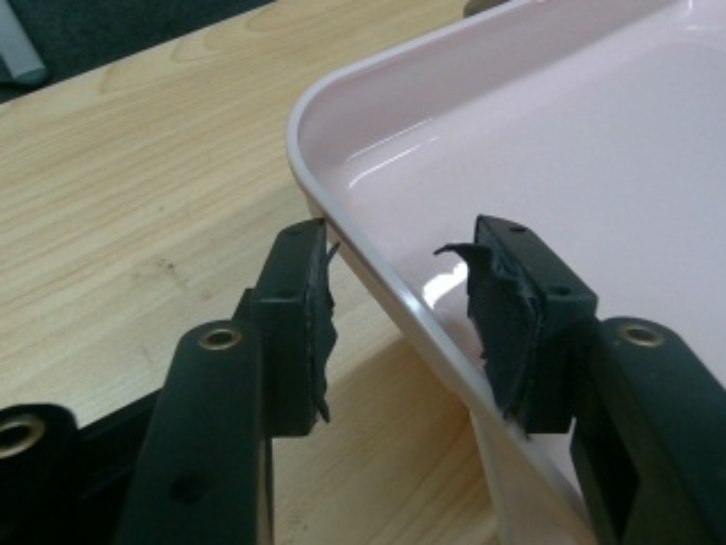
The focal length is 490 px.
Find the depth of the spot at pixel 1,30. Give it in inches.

43.8 inches.

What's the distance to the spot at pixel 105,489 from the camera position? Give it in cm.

6.3 centimetres.

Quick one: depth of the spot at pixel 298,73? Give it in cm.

27.3 centimetres.

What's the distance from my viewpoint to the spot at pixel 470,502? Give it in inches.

7.1 inches.

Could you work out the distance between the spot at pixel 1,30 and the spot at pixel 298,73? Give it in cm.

123.3 centimetres.

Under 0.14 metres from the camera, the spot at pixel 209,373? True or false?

True.

